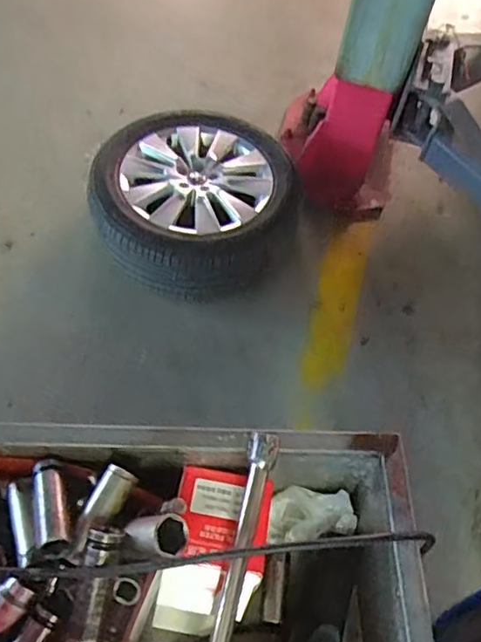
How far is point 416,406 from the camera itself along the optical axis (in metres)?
1.740

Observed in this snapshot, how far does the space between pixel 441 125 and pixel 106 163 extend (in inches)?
39.93

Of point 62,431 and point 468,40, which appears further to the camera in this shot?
point 468,40

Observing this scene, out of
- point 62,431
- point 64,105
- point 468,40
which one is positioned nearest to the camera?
point 62,431

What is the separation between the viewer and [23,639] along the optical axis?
0.429m

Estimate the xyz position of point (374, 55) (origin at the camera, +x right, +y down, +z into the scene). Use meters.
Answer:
(0.337, -0.669, 1.550)

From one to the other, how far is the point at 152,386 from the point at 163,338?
14.9 cm

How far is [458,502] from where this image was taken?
1475 millimetres

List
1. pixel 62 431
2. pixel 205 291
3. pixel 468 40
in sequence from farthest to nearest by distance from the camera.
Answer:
1. pixel 468 40
2. pixel 205 291
3. pixel 62 431

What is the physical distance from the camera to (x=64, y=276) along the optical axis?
178.5 cm

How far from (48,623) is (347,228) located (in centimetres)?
167.1

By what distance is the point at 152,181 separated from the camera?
1.738 metres

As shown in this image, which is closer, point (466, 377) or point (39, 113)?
point (466, 377)

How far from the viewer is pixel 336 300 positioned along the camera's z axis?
178.5 centimetres

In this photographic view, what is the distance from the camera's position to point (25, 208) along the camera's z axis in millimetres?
2005

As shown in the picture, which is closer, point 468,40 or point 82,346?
point 82,346

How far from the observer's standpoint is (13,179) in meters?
2.009

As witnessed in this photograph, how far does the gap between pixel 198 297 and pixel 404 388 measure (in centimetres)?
65.6

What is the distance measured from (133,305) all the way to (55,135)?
750mm

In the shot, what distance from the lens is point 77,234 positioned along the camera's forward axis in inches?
71.17

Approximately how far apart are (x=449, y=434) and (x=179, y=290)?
0.854 m

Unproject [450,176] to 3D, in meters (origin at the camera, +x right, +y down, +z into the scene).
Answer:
(0.631, -0.434, 1.842)

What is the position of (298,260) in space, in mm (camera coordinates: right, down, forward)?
(170, -177, 1782)
